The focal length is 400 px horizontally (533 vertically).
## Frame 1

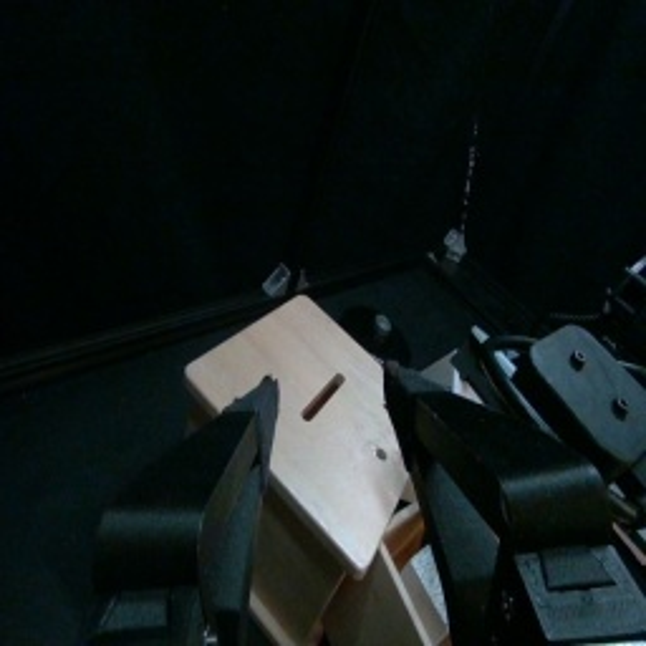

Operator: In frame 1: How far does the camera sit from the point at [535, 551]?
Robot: approximately 71 millimetres
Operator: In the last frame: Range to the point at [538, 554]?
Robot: approximately 71 millimetres
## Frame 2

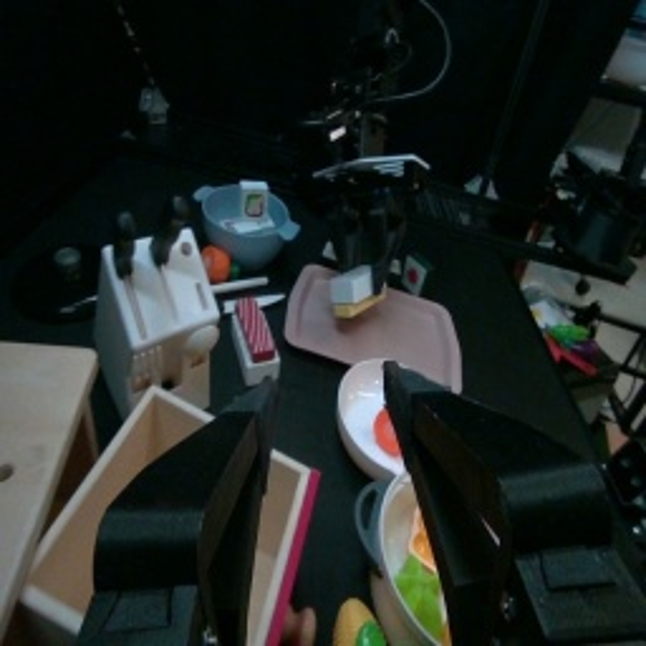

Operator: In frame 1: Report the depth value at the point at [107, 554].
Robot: approximately 68 millimetres
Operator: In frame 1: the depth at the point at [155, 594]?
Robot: approximately 68 millimetres
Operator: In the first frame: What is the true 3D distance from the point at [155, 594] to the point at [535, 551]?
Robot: approximately 68 millimetres
